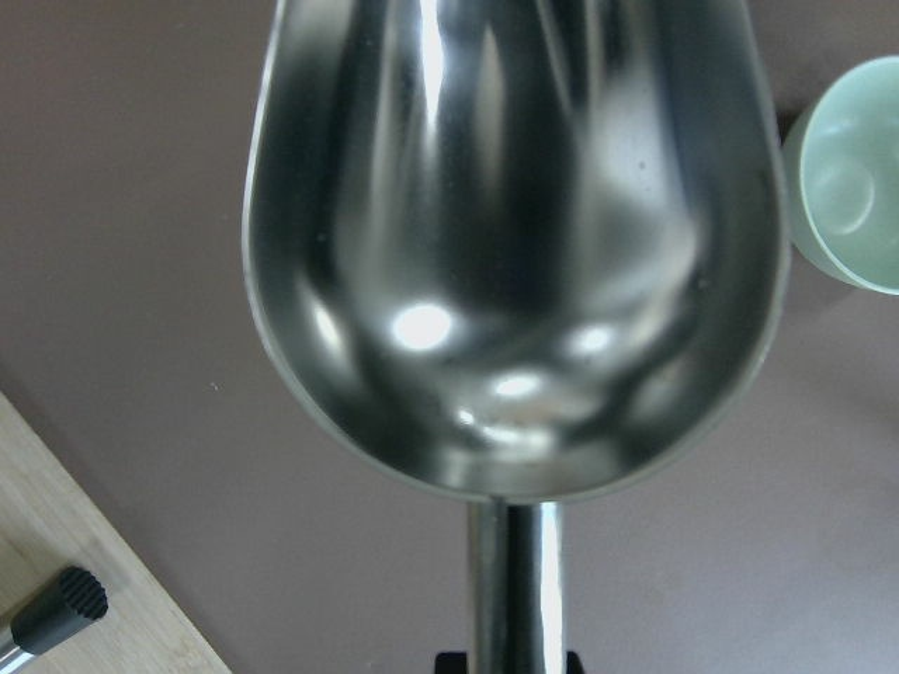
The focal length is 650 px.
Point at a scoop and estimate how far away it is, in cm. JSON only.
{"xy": [516, 242], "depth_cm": 15.5}
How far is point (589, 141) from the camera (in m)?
0.155
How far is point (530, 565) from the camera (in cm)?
11.4
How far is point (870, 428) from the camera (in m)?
0.435
